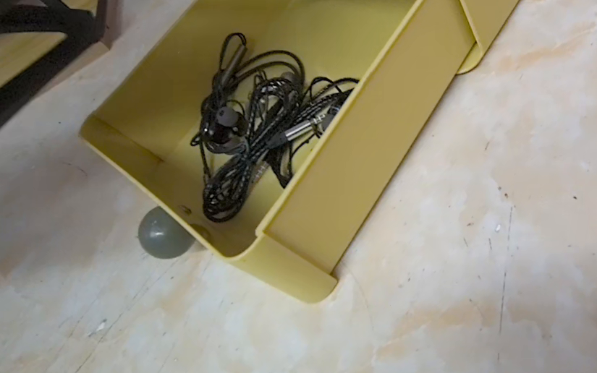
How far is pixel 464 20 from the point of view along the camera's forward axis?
257mm

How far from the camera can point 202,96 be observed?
0.41m

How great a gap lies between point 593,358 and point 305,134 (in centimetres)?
21.5

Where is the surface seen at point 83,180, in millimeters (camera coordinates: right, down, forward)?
(-159, -7, 464)

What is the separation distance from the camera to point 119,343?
33.7 cm

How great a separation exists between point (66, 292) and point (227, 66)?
0.18 metres

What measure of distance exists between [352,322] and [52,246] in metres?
0.27

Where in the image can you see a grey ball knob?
[163,233]

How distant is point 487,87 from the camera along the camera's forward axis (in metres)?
0.27

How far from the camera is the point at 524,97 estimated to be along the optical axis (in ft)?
0.81

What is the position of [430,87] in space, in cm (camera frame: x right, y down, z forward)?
(7.4, -5.2, 26.2)

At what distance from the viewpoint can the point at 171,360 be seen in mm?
305

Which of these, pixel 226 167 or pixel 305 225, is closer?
pixel 305 225

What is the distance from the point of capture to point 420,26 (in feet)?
0.79

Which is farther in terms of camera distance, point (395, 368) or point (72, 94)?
point (72, 94)

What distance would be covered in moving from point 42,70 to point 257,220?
0.13m

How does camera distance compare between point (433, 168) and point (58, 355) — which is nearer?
point (433, 168)

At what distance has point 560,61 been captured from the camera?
0.794 ft
